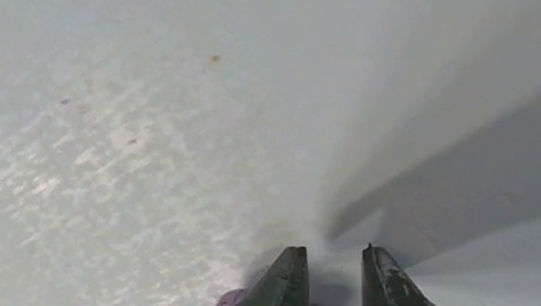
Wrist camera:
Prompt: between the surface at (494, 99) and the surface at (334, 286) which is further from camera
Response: The surface at (334, 286).

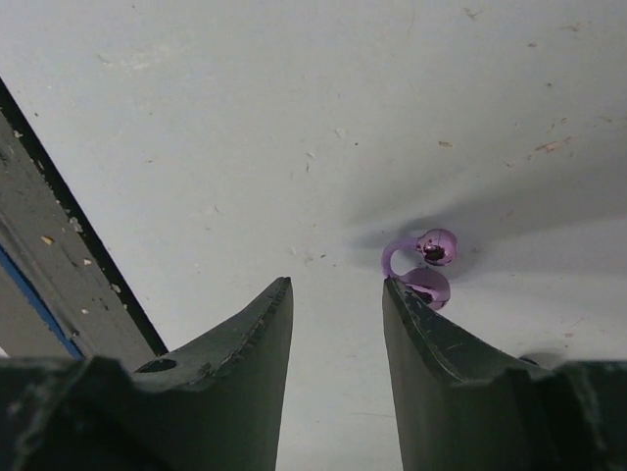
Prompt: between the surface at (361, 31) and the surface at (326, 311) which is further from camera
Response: The surface at (326, 311).

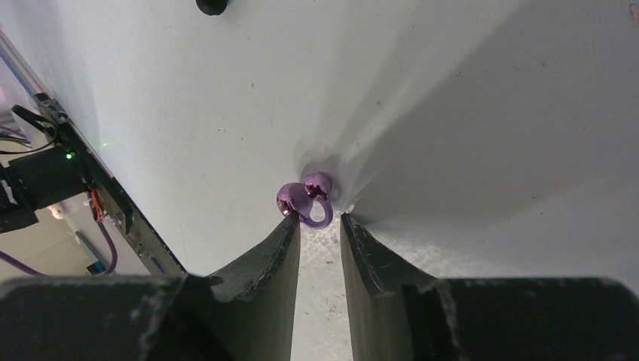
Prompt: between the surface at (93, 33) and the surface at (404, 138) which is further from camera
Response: The surface at (93, 33).

